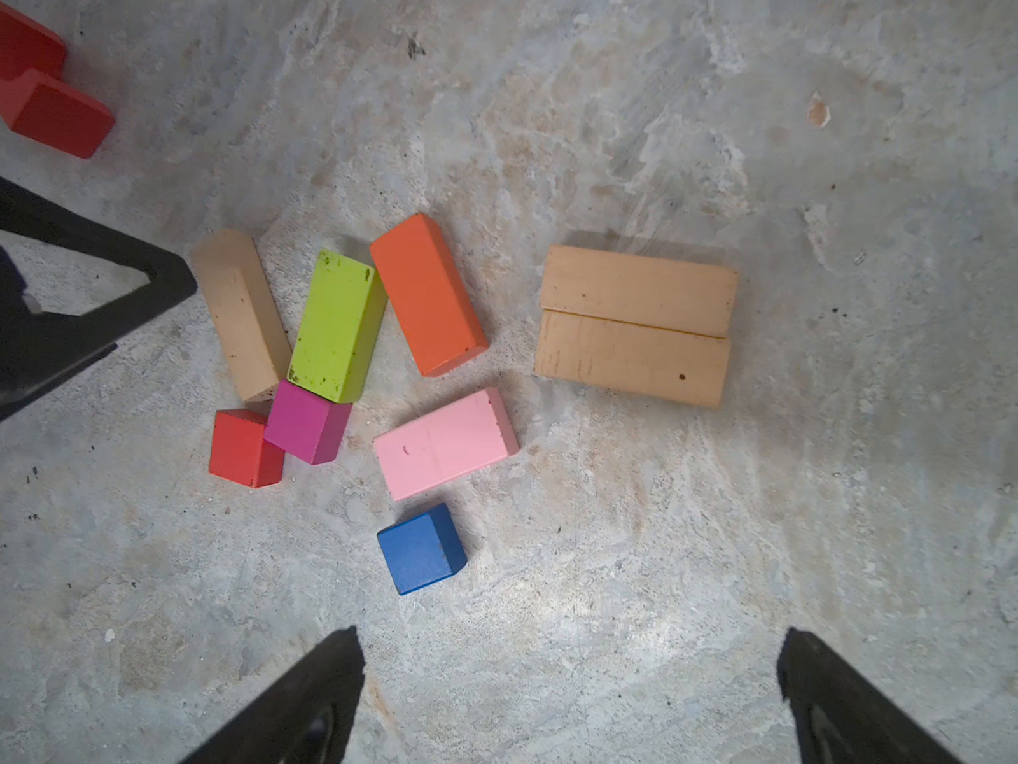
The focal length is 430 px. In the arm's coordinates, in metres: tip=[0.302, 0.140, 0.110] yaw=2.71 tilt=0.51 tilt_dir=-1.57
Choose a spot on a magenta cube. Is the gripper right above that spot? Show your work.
Magenta cube: pixel (307, 423)
Where the gripper would land: (613, 531)
Error right in the image ≈ -0.141 m
Error up in the image ≈ 0.045 m
Image right, in the arm's axes = (cos(yaw), sin(yaw)) = (cos(2.71), sin(2.71)) = (-0.908, 0.418)
Image up, in the arm's axes = (-sin(yaw), cos(yaw)) = (-0.418, -0.908)
Move = error right × image right + error up × image up = -0.141 × (-0.908, 0.418) + 0.045 × (-0.418, -0.908) = (0.109, -0.100) m
New position = tip + move = (0.302, 0.140) + (0.109, -0.100) = (0.411, 0.040) m
Distance to move = √(0.109² + (-0.100)²) = 0.148 m
Lined up (within 0.02 m)? 0.148 ≥ 0.02, so no
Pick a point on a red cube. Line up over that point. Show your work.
Red cube: pixel (244, 459)
Where the gripper would land: (613, 531)
Error right in the image ≈ -0.178 m
Error up in the image ≈ 0.029 m
Image right, in the arm's axes = (cos(yaw), sin(yaw)) = (cos(2.71), sin(2.71)) = (-0.908, 0.418)
Image up, in the arm's axes = (-sin(yaw), cos(yaw)) = (-0.418, -0.908)
Move = error right × image right + error up × image up = -0.178 × (-0.908, 0.418) + 0.029 × (-0.418, -0.908) = (0.150, -0.101) m
New position = tip + move = (0.302, 0.140) + (0.150, -0.101) = (0.452, 0.039) m
Distance to move = √(0.150² + (-0.101)²) = 0.181 m
Lined up to begin with (within 0.02 m)? 0.181 ≥ 0.02, so no
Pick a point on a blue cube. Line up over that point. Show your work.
Blue cube: pixel (422, 547)
Where the gripper would land: (613, 531)
Error right in the image ≈ -0.084 m
Error up in the image ≈ -0.007 m
Image right, in the arm's axes = (cos(yaw), sin(yaw)) = (cos(2.71), sin(2.71)) = (-0.908, 0.418)
Image up, in the arm's axes = (-sin(yaw), cos(yaw)) = (-0.418, -0.908)
Move = error right × image right + error up × image up = -0.084 × (-0.908, 0.418) + (-0.007) × (-0.418, -0.908) = (0.079, -0.029) m
New position = tip + move = (0.302, 0.140) + (0.079, -0.029) = (0.381, 0.111) m
Distance to move = √(0.079² + (-0.029)²) = 0.084 m
Lined up to begin with (within 0.02 m)? 0.084 ≥ 0.02, so no
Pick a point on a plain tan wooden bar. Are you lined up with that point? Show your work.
Plain tan wooden bar: pixel (227, 266)
Where the gripper would land: (613, 531)
Error right in the image ≈ -0.184 m
Error up in the image ≈ 0.117 m
Image right, in the arm's axes = (cos(yaw), sin(yaw)) = (cos(2.71), sin(2.71)) = (-0.908, 0.418)
Image up, in the arm's axes = (-sin(yaw), cos(yaw)) = (-0.418, -0.908)
Move = error right × image right + error up × image up = -0.184 × (-0.908, 0.418) + 0.117 × (-0.418, -0.908) = (0.118, -0.183) m
New position = tip + move = (0.302, 0.140) + (0.118, -0.183) = (0.420, -0.043) m
Distance to move = √(0.118² + (-0.183)²) = 0.218 m
Lined up (within 0.02 m)? 0.218 ≥ 0.02, so no
